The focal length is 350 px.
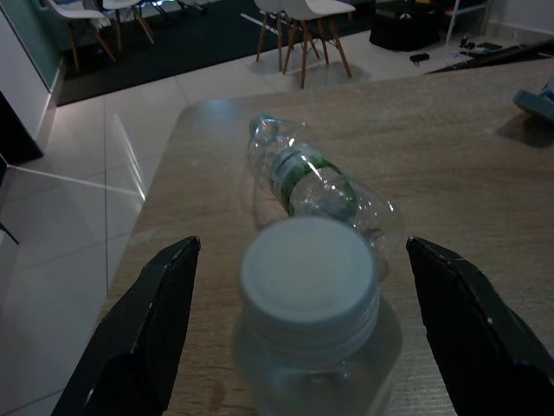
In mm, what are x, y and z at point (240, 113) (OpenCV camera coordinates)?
(-50, -135, 479)

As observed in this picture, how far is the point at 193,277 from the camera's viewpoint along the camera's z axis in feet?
0.340

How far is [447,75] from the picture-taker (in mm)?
504

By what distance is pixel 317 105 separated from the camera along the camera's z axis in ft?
1.562

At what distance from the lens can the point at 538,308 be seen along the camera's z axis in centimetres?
21.5

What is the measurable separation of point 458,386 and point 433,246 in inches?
1.39

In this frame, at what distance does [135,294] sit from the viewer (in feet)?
0.250

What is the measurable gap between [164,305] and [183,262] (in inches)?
0.69

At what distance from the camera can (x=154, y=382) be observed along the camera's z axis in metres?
0.070

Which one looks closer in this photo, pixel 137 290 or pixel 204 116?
pixel 137 290

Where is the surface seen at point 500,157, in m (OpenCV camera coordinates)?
(0.224, -0.055, 0.346)

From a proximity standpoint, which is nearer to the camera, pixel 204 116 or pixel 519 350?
pixel 519 350

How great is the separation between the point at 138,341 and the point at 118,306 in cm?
1.2

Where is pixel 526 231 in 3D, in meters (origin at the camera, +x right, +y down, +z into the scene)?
(0.192, 0.015, 0.266)

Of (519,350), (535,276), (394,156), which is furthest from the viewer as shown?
(394,156)

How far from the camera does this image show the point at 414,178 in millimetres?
333

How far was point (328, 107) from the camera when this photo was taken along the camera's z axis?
468 millimetres

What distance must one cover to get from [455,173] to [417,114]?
0.127 meters

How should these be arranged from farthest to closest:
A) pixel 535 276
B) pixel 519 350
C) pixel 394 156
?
1. pixel 394 156
2. pixel 535 276
3. pixel 519 350

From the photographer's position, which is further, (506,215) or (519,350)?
(506,215)

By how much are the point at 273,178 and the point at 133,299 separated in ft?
0.685

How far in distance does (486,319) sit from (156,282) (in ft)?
0.231

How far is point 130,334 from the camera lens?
6.7 centimetres
